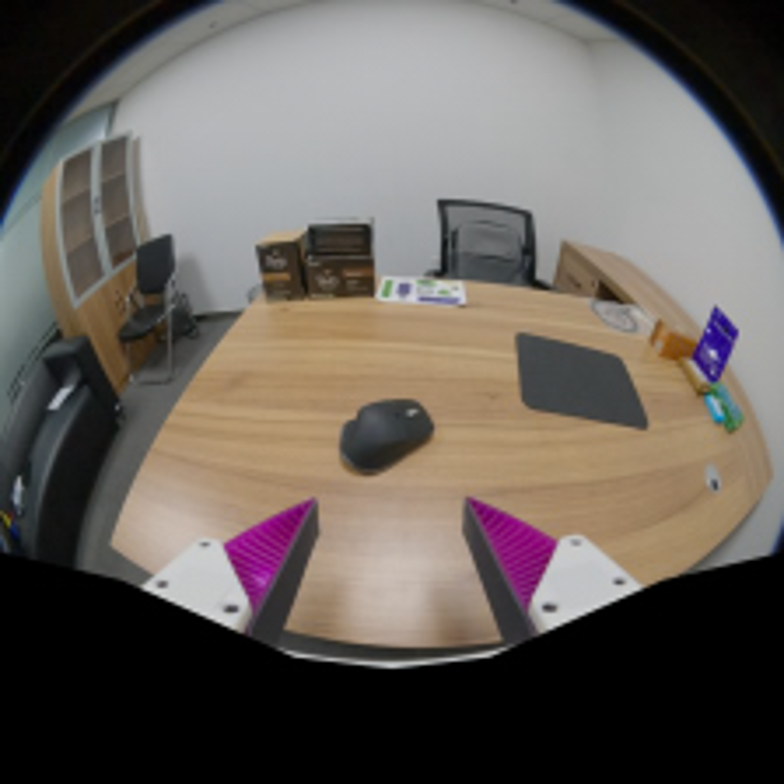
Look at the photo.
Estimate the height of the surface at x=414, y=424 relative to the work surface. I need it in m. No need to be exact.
About 0.03 meters

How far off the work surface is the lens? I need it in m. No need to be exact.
About 0.30 meters

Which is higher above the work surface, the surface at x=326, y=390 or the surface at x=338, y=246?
The surface at x=338, y=246

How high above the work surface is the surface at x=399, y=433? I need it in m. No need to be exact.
About 0.03 meters

